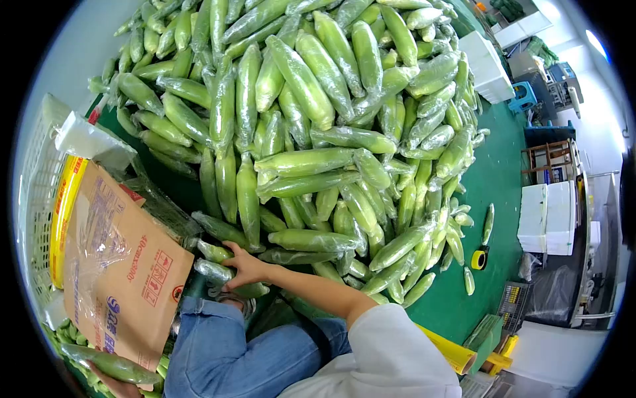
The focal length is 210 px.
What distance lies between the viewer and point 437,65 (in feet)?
1.29

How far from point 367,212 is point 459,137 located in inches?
15.73

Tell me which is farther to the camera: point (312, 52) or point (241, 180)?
point (241, 180)

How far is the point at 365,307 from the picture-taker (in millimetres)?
305

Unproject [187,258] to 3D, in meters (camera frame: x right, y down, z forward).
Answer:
(-0.225, 0.097, 0.271)

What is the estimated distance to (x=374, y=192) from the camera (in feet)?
1.94

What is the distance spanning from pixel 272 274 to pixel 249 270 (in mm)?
57

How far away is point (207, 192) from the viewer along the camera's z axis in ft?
1.58

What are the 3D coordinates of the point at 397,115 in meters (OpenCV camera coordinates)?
(0.198, -0.229, 0.502)

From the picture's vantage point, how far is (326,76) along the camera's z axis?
0.36m

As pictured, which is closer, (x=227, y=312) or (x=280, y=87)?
(x=227, y=312)

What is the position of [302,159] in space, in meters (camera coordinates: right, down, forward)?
(-0.048, -0.083, 0.424)

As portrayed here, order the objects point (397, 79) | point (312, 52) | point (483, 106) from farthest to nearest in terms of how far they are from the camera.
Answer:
point (483, 106)
point (397, 79)
point (312, 52)

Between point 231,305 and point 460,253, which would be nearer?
point 231,305

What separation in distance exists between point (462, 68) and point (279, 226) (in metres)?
0.85

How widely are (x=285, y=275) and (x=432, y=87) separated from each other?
23.82 inches

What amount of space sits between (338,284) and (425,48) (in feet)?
2.21

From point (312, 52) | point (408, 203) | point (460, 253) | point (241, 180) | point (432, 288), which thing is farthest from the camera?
point (432, 288)

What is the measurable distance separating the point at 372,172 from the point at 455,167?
1.091 feet

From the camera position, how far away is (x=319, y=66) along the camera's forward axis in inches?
13.94

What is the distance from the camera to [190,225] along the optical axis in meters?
0.44

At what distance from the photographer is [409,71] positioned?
1.280 feet

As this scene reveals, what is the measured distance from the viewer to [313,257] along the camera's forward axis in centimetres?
56.0
